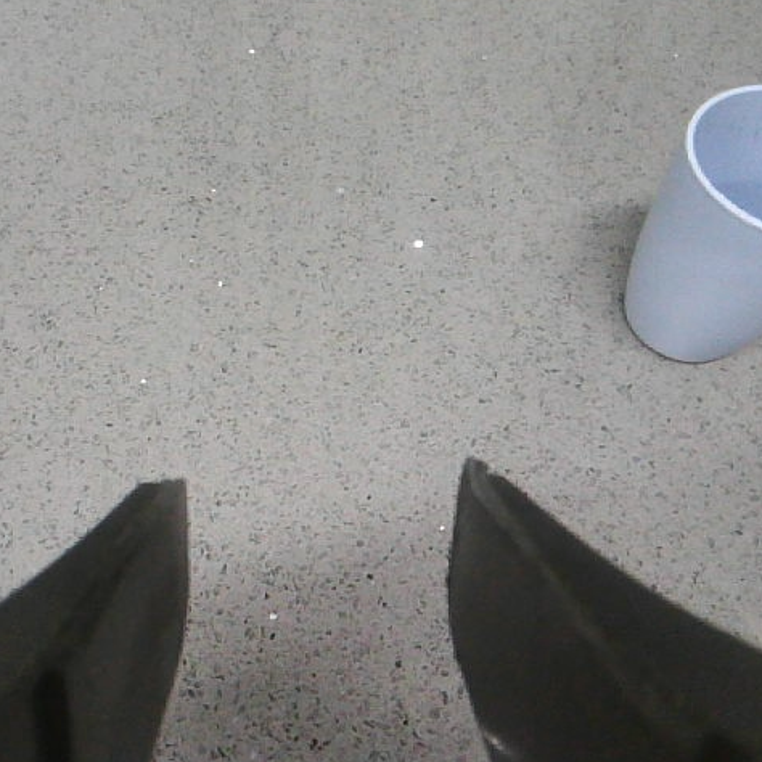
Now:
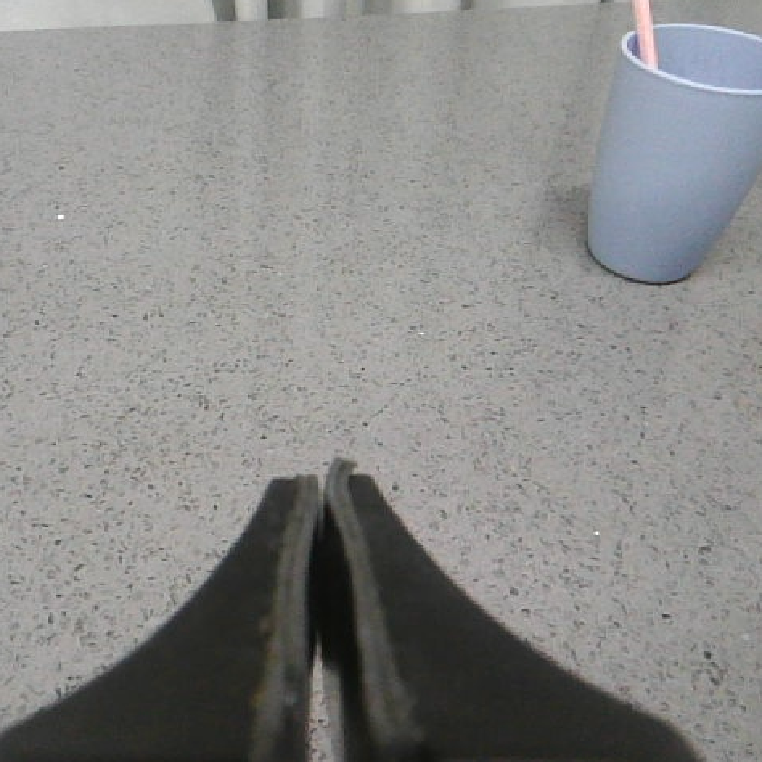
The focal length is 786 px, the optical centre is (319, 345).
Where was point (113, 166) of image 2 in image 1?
[97, 185]
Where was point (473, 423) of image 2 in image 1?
hidden
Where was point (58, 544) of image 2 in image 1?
hidden
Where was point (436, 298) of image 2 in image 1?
[450, 388]
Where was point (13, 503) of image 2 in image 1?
hidden
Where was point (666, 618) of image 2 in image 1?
out of view
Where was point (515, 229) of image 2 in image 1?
[543, 276]
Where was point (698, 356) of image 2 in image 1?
[725, 471]
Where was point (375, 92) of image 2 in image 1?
[395, 43]
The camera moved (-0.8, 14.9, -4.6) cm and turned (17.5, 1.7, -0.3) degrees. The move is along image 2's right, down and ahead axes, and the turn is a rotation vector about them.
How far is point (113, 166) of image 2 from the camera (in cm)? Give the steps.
Match in image 1: (97, 185)
Lens distortion: small
Without the rotation = (97, 185) rotated by (-17.5, -1.7, 0.3) degrees = (75, 426)
Disparity in y = 426 − 166 = 260 px
Pixels from centre = 426 − 345 = 81 px
Depth = (focal length × move down − pixels from centre × move ahead) / disparity = (786 × 14.9 − 81 × (-4.6)) / 260 = (11711.4 − (-372.6)) / 260 = 12084 / 260 = 46.5 cm
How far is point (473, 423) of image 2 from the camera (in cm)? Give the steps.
Match in image 1: hidden, so can't triangulate
Depth by eye ≈ 31.9 cm
